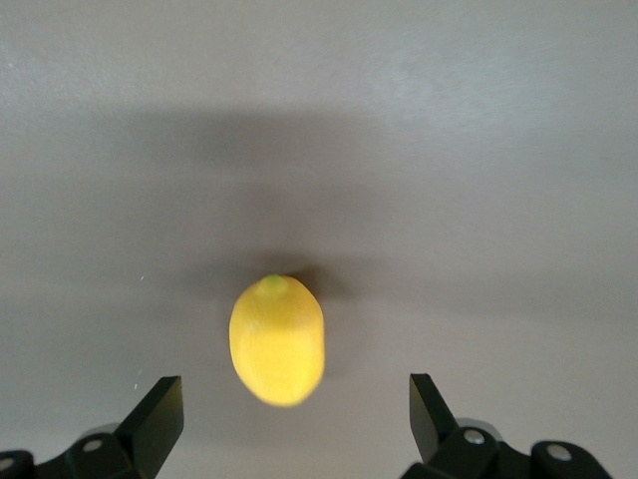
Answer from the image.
- what is distance of the spot at pixel <85, 464> to the camera
(Unit: centimeters)
- around 9.6 centimetres
- How far away from the viewer does the spot at pixel <170, 406> sit? (Unit: centimeters)
- around 13.8 centimetres
- Please determine how far apart the spot at pixel <11, 215> and the spot at pixel <7, 260> are. (Unit: centimeters)
- around 3.7 centimetres
- How far off is the spot at pixel <359, 300> from the spot at pixel <364, 274>? (Unit: centimeters)
- around 2.0 centimetres
- Give me the direct distance from the spot at pixel <170, 406> to the spot at pixel <85, 464>. (Unit: centimeters)
- around 4.3 centimetres
- Let me know the depth of the spot at pixel <359, 300>. (Unit: centimeters)
- around 27.4 centimetres
